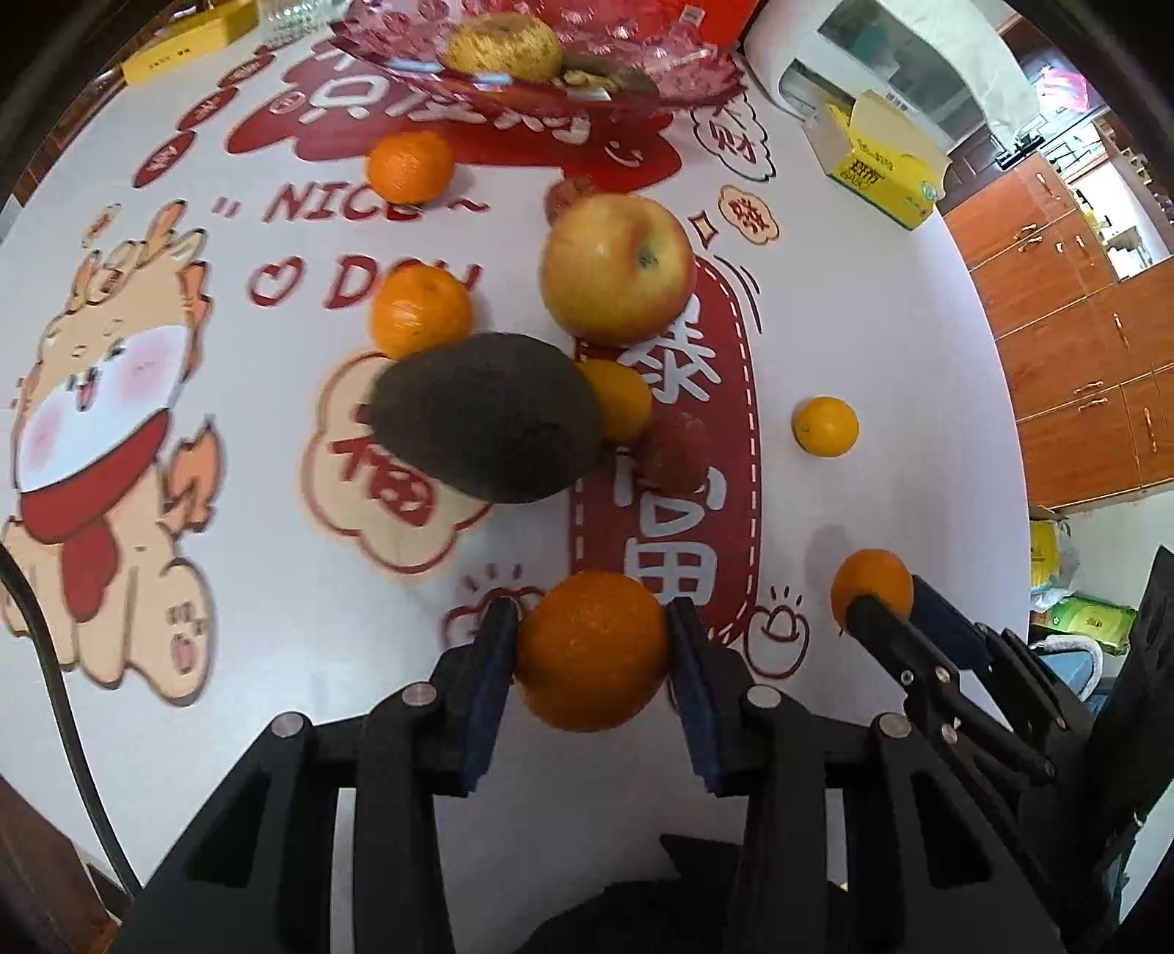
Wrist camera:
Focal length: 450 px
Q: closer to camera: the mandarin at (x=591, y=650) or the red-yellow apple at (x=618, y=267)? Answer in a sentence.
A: Of the mandarin at (x=591, y=650) and the red-yellow apple at (x=618, y=267), the lower depth value goes to the mandarin.
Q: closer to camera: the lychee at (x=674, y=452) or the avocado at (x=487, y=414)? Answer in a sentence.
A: Of the lychee at (x=674, y=452) and the avocado at (x=487, y=414), the lower depth value goes to the avocado.
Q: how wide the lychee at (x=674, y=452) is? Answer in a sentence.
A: In reality, the lychee at (x=674, y=452) is 30 millimeters wide.
